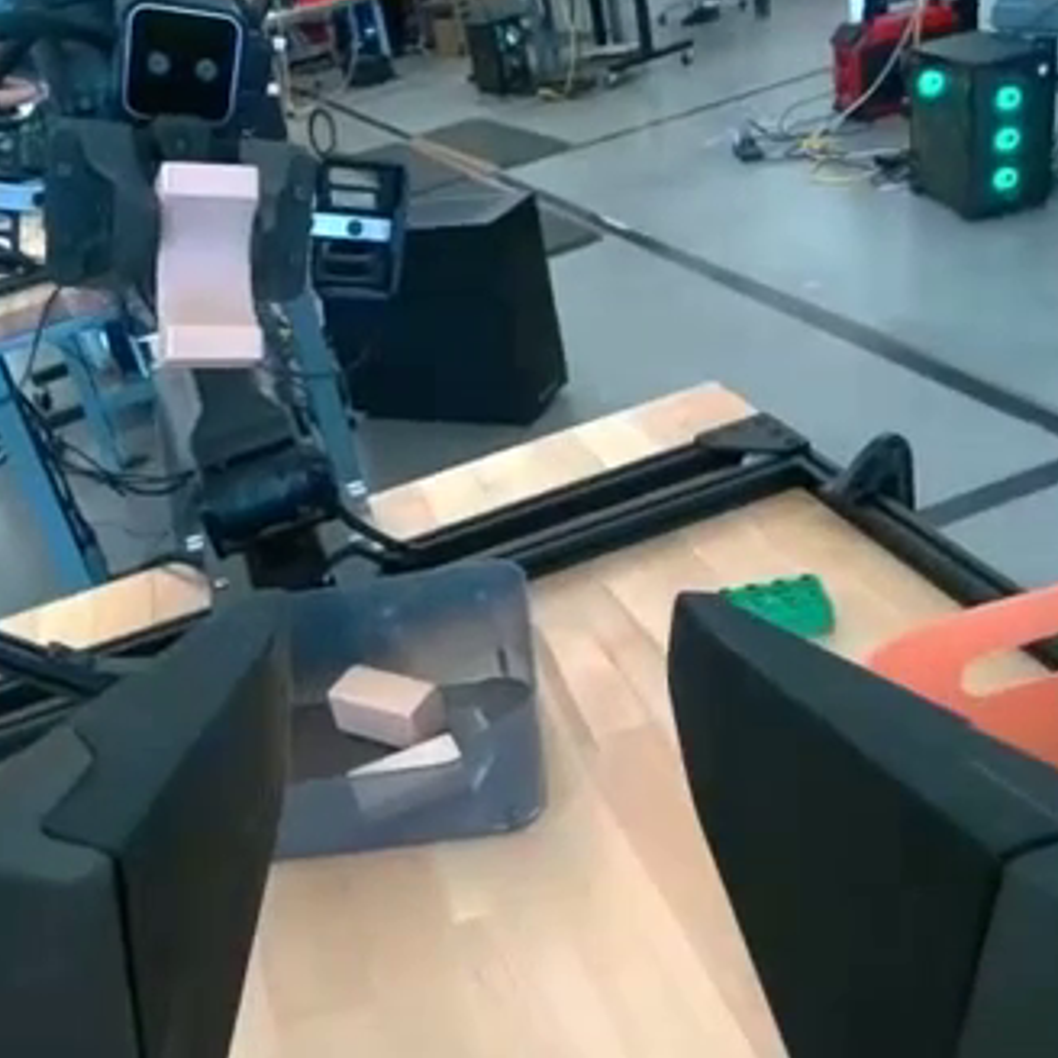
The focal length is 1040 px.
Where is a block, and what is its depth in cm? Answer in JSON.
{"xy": [211, 259], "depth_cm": 39.1}
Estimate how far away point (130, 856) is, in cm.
6.4
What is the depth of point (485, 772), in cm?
50.8
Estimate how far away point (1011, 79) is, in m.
3.08
